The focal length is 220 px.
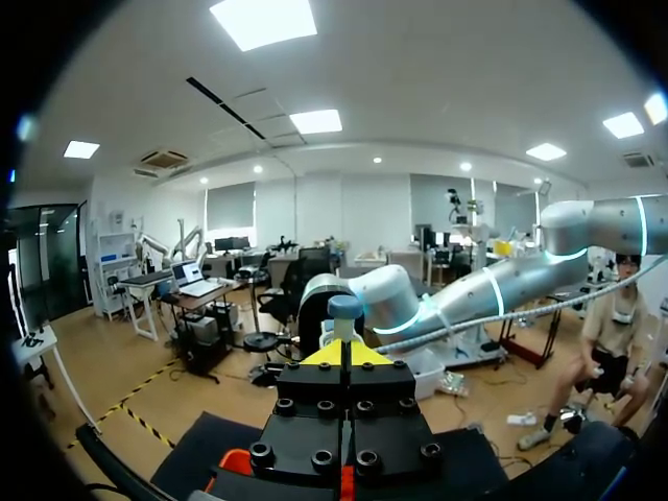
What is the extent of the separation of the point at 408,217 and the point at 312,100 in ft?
11.66

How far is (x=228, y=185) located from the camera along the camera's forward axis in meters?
4.88

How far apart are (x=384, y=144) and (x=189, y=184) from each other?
4350 millimetres

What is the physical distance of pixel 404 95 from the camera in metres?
1.77

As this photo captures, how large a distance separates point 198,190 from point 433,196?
239.21 inches

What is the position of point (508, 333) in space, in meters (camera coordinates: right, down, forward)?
(1.806, 0.799, 1.855)

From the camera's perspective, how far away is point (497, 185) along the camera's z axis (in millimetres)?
4439

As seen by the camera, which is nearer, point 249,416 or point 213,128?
point 249,416

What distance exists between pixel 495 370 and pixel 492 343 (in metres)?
0.31

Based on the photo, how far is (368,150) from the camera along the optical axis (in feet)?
10.96

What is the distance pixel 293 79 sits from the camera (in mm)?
1485

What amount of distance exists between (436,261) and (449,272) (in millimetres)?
489

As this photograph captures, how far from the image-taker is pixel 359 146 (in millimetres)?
3111

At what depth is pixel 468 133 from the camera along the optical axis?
2419 millimetres

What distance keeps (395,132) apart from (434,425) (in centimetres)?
340.5

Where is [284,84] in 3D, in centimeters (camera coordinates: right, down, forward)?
(-56.6, -166.3, 152.9)

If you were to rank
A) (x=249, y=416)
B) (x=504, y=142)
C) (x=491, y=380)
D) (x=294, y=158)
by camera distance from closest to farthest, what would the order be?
(x=249, y=416) < (x=491, y=380) < (x=504, y=142) < (x=294, y=158)

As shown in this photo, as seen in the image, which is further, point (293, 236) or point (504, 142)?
point (293, 236)

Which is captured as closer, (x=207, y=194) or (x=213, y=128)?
(x=213, y=128)

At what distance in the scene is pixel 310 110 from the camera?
211.7 cm

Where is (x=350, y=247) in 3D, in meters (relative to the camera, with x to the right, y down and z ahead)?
(0.122, -0.294, 4.970)

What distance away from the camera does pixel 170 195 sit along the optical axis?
3.90 m

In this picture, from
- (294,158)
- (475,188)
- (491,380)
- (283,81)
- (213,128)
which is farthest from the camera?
(475,188)
